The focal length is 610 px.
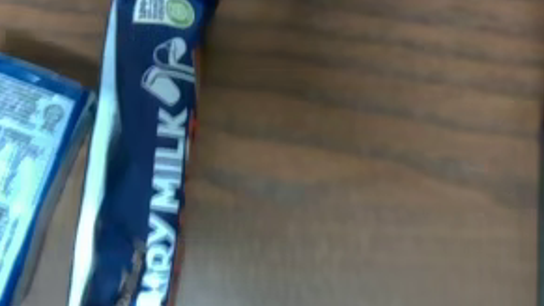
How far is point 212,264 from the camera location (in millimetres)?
205

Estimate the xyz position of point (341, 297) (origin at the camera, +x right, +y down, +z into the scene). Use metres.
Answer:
(0.023, 0.049, 0.207)

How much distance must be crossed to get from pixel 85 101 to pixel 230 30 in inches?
2.28

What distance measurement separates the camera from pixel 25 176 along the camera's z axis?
0.18 metres

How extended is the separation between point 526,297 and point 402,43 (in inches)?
3.73

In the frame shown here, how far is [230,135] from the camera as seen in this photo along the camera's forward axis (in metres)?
0.21

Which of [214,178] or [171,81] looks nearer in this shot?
[171,81]

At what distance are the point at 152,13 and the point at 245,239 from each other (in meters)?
0.08

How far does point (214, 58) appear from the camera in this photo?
0.21 meters

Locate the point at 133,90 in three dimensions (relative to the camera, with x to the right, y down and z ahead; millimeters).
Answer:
(-42, -19, 183)

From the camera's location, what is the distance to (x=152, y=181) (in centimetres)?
18.0

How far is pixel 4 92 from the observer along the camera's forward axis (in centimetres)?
18.2

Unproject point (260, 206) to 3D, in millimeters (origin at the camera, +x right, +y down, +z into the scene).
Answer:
(-4, 18, 208)

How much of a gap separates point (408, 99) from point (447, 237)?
0.159 feet

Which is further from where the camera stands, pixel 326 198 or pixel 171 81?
pixel 326 198

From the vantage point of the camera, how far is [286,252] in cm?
20.7

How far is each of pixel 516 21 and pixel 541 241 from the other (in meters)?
0.07

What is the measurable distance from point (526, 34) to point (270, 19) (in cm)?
8.6

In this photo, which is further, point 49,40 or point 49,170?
point 49,40

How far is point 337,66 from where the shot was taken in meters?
0.21

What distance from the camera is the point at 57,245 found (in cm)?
20.1
